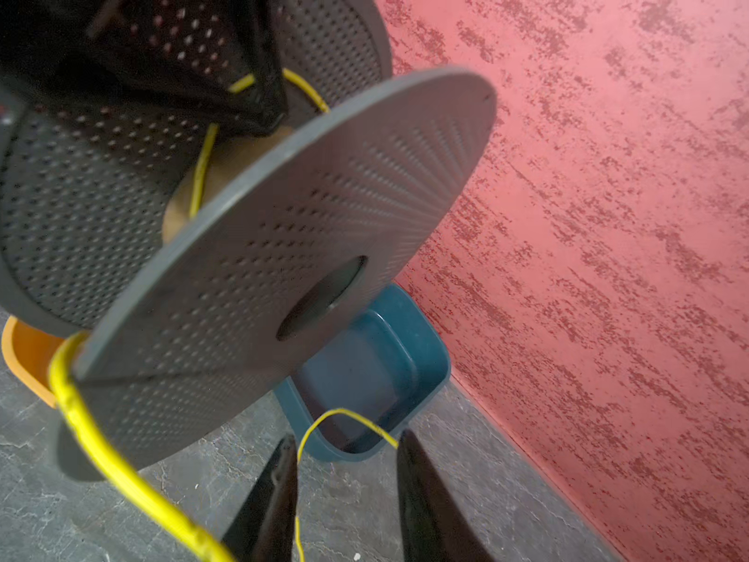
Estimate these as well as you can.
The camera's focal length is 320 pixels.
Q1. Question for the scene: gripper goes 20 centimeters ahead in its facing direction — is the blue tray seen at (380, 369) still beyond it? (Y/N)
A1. Y

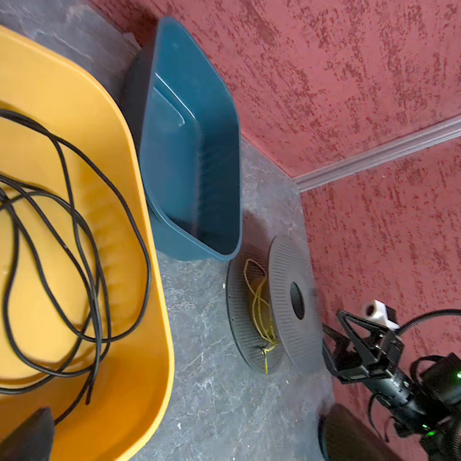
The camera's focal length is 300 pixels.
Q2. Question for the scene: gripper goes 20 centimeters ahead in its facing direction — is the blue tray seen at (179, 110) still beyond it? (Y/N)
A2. Y

